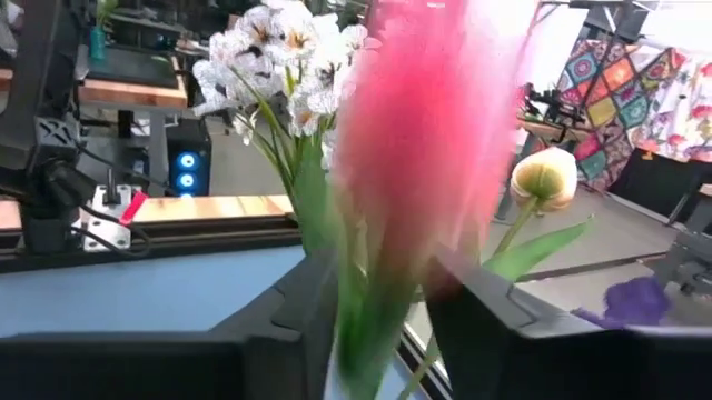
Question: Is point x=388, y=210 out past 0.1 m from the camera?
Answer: no

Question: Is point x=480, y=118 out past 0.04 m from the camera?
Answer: yes

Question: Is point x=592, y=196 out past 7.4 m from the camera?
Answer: no

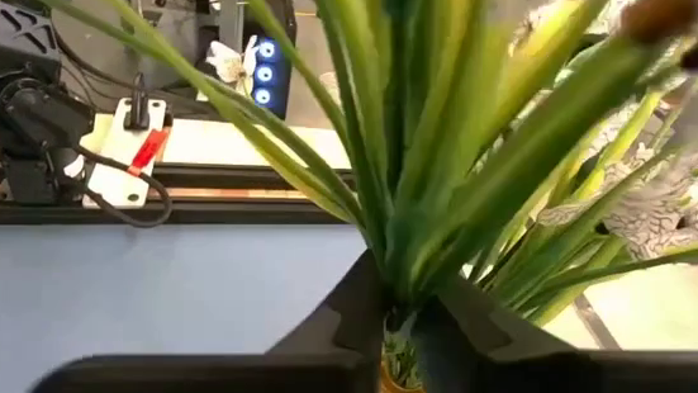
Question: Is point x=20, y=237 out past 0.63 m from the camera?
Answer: no

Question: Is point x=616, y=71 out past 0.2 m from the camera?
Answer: no

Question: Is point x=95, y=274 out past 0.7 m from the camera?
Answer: no

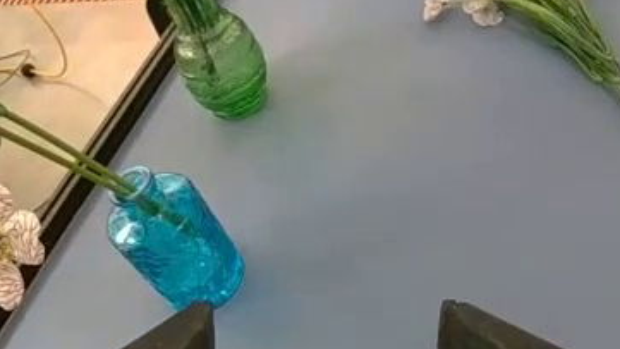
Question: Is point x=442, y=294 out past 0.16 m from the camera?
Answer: yes

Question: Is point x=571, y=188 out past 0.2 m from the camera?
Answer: yes

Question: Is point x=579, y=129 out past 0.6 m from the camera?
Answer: no

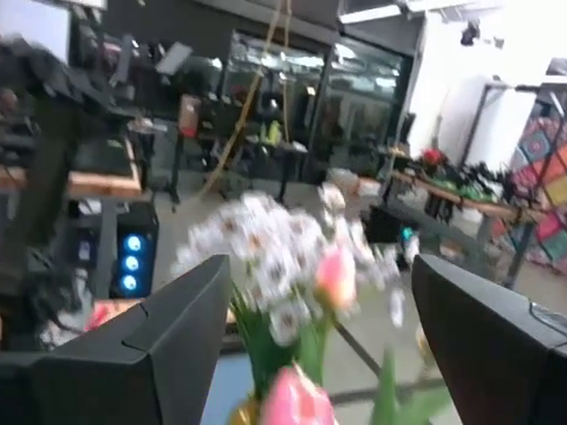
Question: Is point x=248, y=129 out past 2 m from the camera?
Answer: yes

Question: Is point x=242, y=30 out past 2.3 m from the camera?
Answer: yes

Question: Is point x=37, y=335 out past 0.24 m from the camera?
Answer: yes

